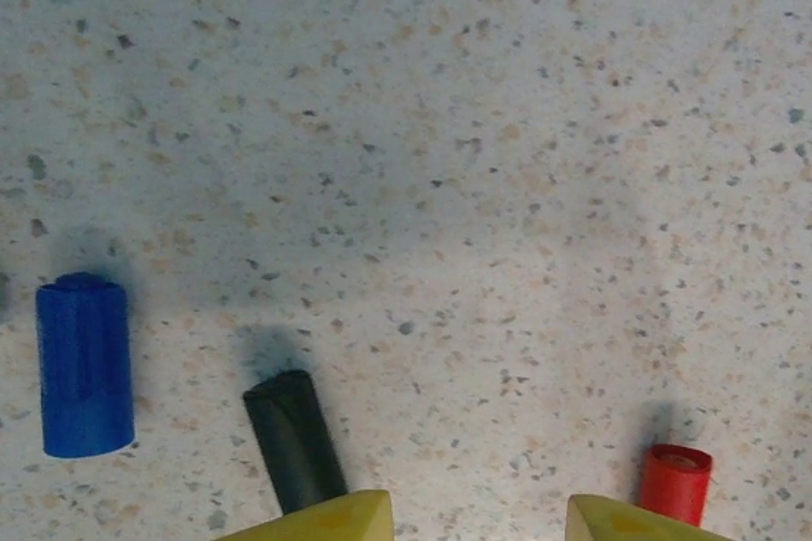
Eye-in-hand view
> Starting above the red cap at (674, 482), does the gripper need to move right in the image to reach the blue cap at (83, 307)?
no
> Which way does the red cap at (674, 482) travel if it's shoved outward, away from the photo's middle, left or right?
right
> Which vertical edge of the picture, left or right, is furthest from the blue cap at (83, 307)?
right
